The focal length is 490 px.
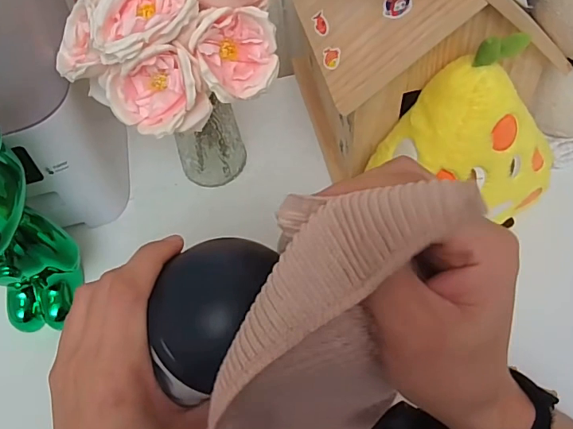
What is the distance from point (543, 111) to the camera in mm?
480

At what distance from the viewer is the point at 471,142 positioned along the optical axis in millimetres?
366

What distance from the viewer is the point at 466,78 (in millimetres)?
352

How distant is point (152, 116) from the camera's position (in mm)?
361

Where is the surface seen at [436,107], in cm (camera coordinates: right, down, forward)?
(12.0, -8.4, 37.3)

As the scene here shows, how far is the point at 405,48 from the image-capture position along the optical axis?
1.136 feet

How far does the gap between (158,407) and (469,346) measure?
143 mm

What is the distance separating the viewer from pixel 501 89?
0.346 meters

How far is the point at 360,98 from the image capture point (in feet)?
1.229

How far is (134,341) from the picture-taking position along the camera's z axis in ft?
0.687

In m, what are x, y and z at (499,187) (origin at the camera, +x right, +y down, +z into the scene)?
(0.185, -0.020, 0.399)

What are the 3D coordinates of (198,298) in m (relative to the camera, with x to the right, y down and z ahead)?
(-0.039, 0.038, 0.215)

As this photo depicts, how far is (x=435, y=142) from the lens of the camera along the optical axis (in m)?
0.378
